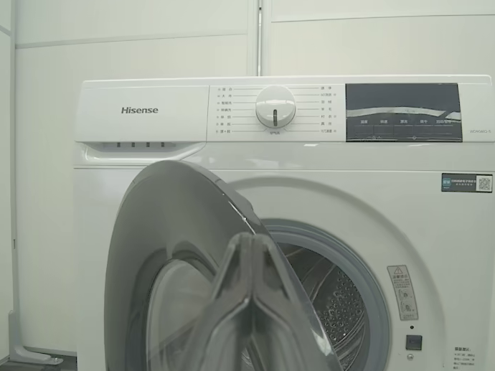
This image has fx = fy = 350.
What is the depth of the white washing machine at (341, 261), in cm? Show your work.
Actual size ≈ 53.1 cm
Edge pixels: (77, 261), (493, 261)
Size in the image = 493 − 77 = 416 px
Depth = focal length × actual size ÷ size in the image = 350 × 53.1 ÷ 416 = 44.7 cm
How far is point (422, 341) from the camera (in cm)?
44.8
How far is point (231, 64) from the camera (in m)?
1.05
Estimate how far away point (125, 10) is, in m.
1.10
